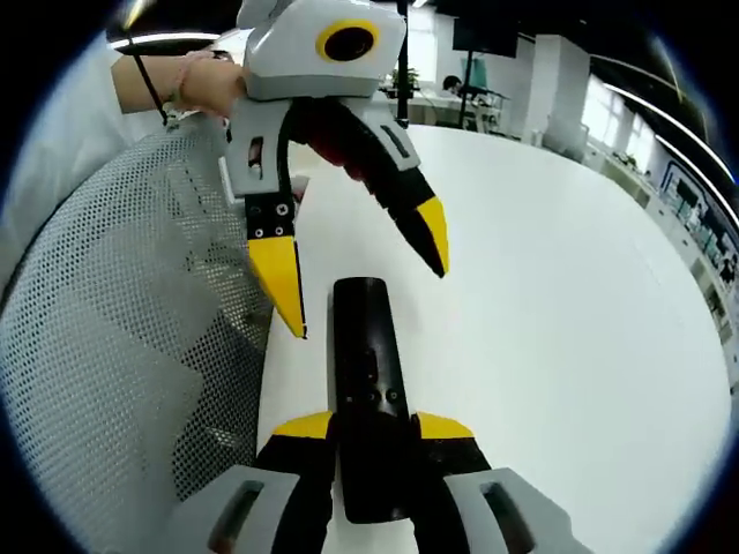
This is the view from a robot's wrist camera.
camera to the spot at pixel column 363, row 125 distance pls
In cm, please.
12.0
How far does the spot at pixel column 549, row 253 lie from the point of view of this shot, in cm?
22.5
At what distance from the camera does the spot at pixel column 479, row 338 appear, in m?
0.167
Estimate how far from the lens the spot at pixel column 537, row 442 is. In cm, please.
11.3
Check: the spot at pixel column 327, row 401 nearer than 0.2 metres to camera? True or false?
True.
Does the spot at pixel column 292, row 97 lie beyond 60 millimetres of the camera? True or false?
True.
